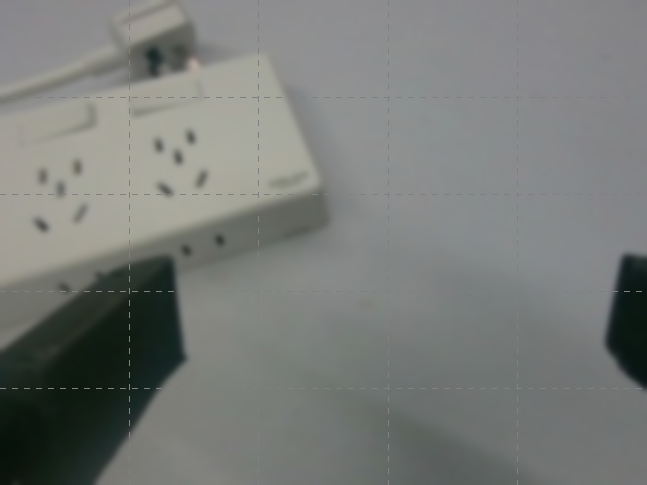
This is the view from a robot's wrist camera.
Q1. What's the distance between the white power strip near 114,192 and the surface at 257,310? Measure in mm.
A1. 68 millimeters

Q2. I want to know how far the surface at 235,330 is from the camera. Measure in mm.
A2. 160 millimeters

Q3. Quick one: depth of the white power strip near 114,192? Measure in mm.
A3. 166 millimeters

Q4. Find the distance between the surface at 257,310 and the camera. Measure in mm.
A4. 163 millimeters

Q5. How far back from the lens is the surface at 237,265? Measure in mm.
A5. 173 millimeters

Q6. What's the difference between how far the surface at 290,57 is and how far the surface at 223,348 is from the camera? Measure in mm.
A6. 81 millimeters

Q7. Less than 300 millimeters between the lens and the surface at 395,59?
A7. yes

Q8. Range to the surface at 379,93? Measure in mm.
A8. 219 millimeters

